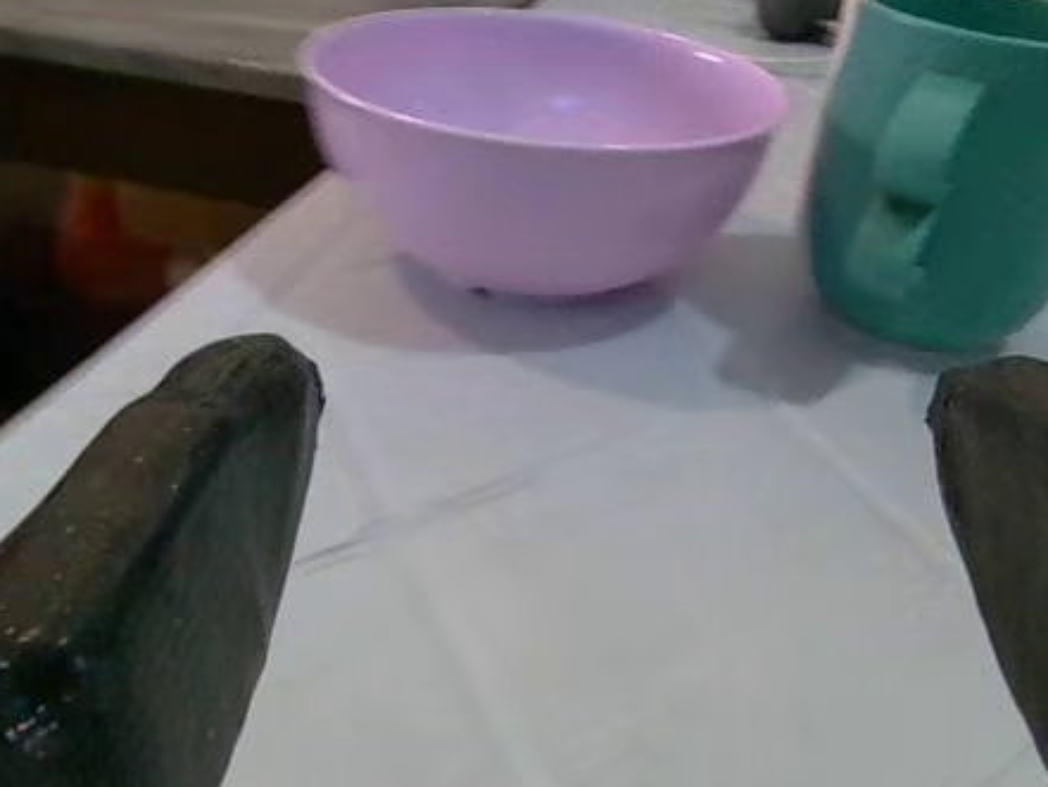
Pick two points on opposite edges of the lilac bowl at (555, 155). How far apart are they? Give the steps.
Actual size ≈ 12.4 cm
Edges: (315, 125), (751, 180)
Size in the image = √((751 − 315)² + (180 − 125)²) = 439 px
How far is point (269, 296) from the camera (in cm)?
29.4
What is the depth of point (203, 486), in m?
0.071
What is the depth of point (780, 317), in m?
0.303
